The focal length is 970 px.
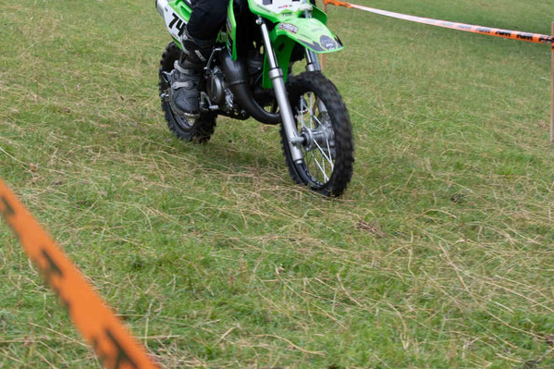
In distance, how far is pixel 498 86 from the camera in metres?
12.2

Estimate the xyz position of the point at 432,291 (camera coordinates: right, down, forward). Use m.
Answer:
(0.71, 0.49, 4.57)

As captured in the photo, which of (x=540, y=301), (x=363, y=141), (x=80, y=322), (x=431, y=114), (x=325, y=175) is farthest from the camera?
(x=431, y=114)

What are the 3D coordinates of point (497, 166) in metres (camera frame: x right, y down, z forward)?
(1.68, -0.15, 7.48)

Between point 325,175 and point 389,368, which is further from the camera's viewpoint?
point 325,175

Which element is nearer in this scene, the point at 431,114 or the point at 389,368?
the point at 389,368

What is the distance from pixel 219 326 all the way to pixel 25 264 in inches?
37.1

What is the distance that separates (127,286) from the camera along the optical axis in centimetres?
420

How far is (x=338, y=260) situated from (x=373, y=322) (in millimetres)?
703

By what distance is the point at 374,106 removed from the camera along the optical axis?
30.8 ft

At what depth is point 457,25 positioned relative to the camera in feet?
29.5

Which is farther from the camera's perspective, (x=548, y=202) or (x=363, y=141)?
(x=363, y=141)

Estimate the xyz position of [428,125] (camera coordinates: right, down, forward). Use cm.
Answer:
(137, -54, 882)

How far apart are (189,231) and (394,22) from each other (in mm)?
15362

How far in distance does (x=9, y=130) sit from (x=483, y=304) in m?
3.67

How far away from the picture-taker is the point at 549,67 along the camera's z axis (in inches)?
616

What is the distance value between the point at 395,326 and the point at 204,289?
2.72 ft

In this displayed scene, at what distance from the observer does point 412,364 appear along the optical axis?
12.4 feet

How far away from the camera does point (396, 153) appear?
748 centimetres

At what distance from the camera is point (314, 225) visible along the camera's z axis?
5.33 metres

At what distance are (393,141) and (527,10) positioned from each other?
2062 centimetres

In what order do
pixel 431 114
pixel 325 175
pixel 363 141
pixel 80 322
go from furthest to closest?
pixel 431 114 > pixel 363 141 > pixel 325 175 > pixel 80 322

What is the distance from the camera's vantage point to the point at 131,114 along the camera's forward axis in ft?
25.9
